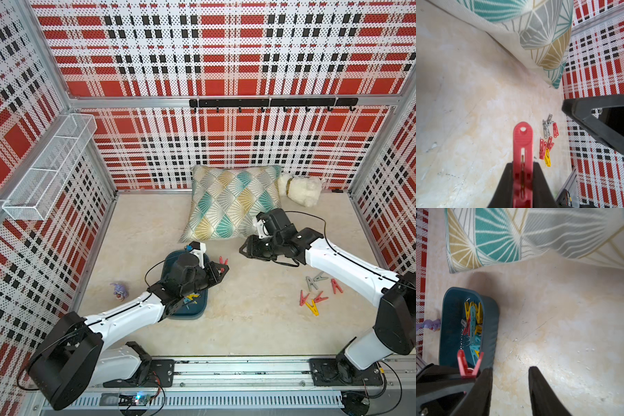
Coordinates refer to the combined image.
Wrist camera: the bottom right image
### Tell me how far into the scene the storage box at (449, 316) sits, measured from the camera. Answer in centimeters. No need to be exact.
34

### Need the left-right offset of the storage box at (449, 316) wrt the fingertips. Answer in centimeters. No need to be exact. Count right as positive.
-18

